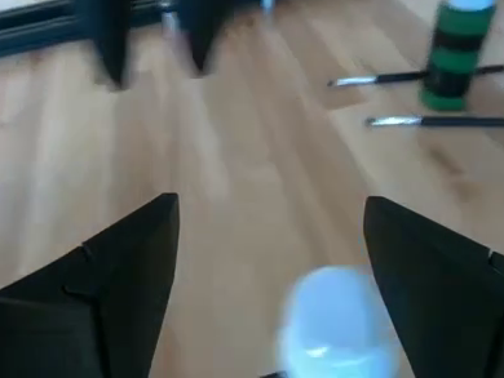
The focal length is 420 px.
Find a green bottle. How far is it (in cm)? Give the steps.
Position in the image: (460, 36)
Opposite edges: (435, 24), (484, 40)
Size in the image = sqrt((484 - 435)^2 + (40 - 24)^2) = 52 px
Physical size: about 3.1 cm
Distance = focal length * physical size / size in the image = 420 * 3.1 / 52 = 25.0 cm
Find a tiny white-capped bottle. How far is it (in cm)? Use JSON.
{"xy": [331, 320], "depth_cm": 11.0}
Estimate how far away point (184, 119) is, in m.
0.331
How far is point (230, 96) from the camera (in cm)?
34.6
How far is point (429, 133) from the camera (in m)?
0.289
